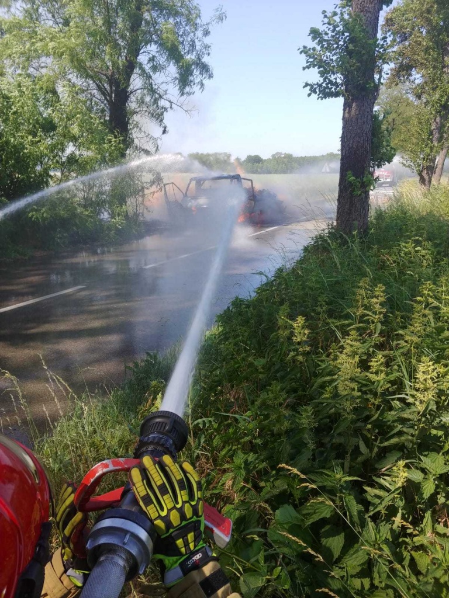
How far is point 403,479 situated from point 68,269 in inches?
386

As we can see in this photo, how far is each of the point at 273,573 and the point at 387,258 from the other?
4008 millimetres

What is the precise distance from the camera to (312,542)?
2.28 metres

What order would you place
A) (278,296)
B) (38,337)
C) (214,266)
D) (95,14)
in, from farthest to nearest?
(95,14)
(214,266)
(38,337)
(278,296)

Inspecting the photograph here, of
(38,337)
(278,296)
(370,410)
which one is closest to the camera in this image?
(370,410)

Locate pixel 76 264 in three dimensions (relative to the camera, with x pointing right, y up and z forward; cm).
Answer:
(-353, 83, 1162)

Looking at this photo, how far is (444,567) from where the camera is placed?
6.69ft

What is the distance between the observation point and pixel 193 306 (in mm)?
7887

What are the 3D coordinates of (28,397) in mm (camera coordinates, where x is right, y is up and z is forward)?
(-1832, -920, 4555)

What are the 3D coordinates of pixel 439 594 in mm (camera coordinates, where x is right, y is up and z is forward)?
(873, -1200, 1976)

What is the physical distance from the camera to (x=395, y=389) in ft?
9.76

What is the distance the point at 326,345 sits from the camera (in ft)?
11.9

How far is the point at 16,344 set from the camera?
5973 mm

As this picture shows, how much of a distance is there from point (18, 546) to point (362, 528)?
1.79 m

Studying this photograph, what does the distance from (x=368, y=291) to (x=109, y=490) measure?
8.10 feet

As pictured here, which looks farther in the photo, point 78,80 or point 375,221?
point 78,80

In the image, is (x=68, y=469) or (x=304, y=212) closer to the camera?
(x=68, y=469)

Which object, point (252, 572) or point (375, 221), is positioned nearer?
point (252, 572)

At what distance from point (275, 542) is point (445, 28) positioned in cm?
1723

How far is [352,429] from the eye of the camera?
2627mm

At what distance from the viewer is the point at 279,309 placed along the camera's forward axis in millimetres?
3916

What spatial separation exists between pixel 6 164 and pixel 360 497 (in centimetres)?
1232

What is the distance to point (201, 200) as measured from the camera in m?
18.4
